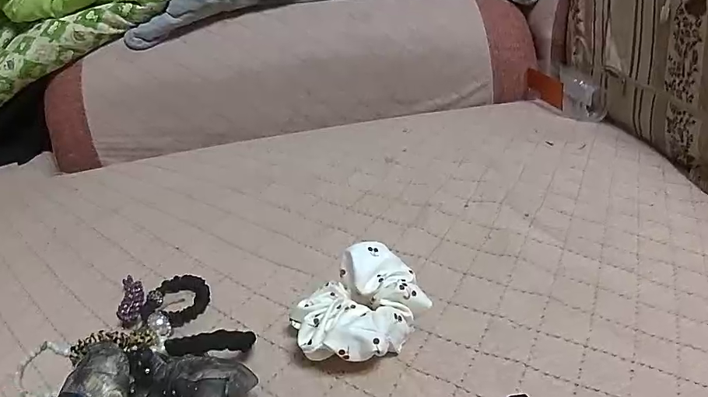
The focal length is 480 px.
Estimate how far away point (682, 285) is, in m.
0.286
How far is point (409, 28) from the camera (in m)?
0.635
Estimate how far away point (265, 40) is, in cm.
64.2
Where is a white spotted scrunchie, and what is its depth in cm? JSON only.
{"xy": [369, 320], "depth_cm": 26.8}
